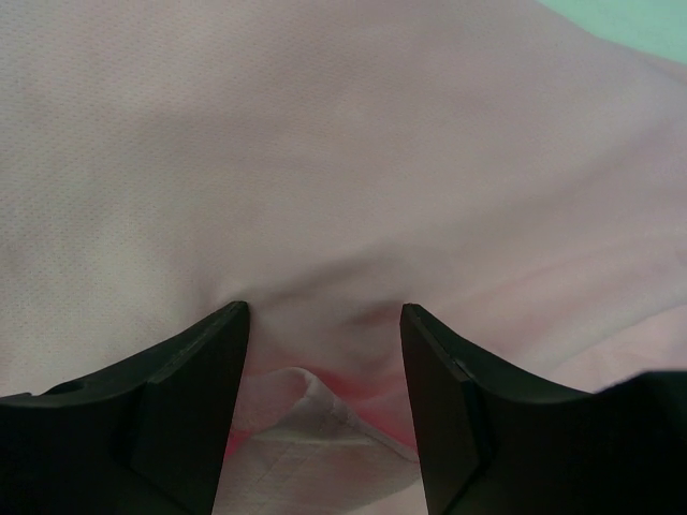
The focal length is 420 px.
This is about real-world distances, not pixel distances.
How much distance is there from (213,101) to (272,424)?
0.114 m

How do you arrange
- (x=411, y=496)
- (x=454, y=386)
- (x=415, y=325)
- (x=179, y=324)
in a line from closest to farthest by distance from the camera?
(x=454, y=386) < (x=415, y=325) < (x=179, y=324) < (x=411, y=496)

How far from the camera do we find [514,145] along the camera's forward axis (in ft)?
0.533

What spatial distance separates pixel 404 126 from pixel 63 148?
0.114 metres

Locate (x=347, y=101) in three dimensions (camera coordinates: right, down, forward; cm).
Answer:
(0.3, -5.8, 14.9)

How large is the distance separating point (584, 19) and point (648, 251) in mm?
97

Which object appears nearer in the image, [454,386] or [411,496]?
[454,386]

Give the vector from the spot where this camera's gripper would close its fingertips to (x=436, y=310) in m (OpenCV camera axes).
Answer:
(0.043, 0.001, 0.011)

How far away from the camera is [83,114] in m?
0.131

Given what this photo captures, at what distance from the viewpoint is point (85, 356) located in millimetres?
139

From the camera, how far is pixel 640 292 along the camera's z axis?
0.562ft

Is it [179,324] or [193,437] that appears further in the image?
[179,324]

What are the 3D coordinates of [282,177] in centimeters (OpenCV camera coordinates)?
(-1.9, -3.0, 14.5)

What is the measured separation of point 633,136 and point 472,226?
8.3 cm

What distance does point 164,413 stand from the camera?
8.2 centimetres

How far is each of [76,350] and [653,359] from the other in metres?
0.228

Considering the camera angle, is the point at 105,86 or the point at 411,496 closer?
the point at 105,86

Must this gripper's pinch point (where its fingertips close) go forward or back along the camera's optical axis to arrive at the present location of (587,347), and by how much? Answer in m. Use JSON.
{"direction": "forward", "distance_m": 0.025}

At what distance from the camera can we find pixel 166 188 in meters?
0.138

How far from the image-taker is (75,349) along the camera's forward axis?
0.139 metres

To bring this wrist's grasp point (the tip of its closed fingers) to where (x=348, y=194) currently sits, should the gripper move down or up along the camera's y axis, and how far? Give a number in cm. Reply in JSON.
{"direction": "up", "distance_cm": 4.2}

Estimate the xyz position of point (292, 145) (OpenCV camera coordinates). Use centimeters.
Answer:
(-1.6, -4.1, 14.4)

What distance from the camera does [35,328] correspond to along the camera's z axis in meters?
0.137

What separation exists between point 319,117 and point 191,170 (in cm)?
4.7

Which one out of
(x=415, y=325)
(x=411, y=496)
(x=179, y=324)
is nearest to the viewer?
(x=415, y=325)

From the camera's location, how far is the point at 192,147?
13.8cm

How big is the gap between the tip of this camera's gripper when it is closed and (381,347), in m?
0.027
